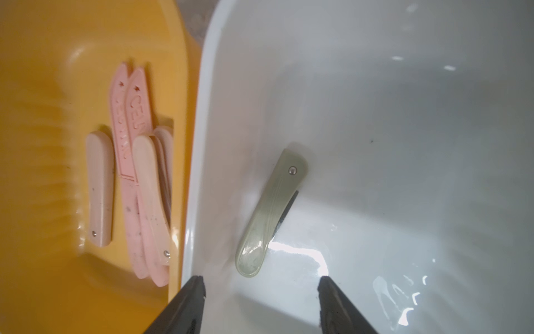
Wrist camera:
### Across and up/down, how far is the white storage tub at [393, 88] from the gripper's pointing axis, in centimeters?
right: 8.5 and up: 8.1

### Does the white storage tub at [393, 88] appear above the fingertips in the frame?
yes

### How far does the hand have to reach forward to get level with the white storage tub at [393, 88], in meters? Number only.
0.068

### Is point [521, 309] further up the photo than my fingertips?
no

